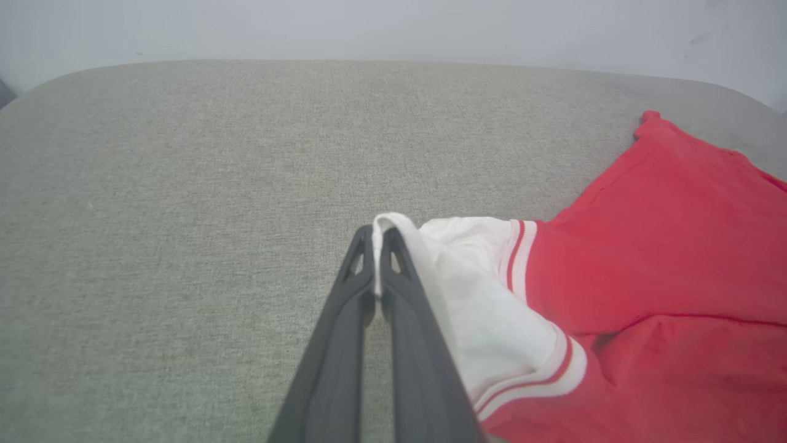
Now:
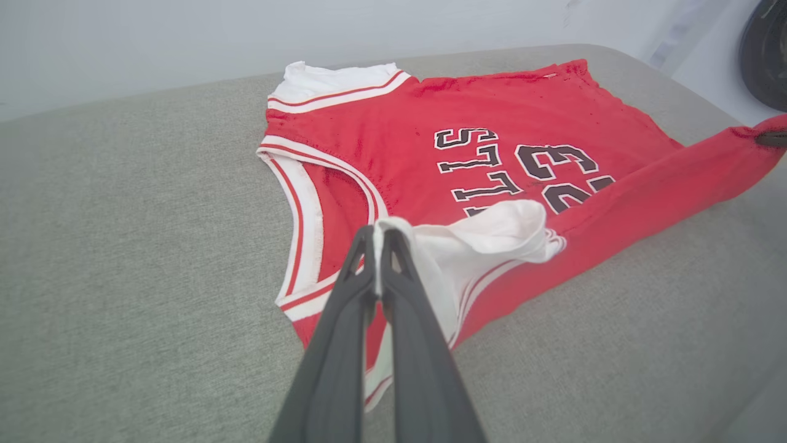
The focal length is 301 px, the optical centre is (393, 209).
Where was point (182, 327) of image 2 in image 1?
[260, 258]
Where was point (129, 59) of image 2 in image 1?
[250, 32]
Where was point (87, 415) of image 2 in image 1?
[155, 316]
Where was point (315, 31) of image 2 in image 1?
[419, 31]
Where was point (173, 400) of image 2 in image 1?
[237, 323]
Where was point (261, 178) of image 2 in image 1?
[355, 143]
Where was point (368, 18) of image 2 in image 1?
[473, 25]
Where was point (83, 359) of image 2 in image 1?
[165, 265]
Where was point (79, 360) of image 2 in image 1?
[161, 264]
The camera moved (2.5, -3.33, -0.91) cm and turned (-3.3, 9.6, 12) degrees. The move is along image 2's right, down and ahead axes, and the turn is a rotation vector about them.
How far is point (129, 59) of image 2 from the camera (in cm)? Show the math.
In image 1: (250, 32)
Lens distortion: too large to triangulate
Depth ≈ 46.0 cm
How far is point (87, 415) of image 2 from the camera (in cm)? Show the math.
In image 1: (155, 316)
Lens distortion: too large to triangulate
Depth ≈ 14.9 cm
